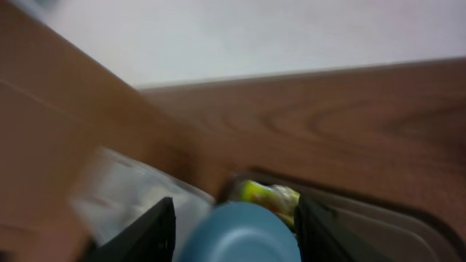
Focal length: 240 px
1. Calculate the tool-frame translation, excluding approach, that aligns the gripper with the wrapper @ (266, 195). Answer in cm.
Move 4.9 centimeters to the right and 15.3 centimeters down.
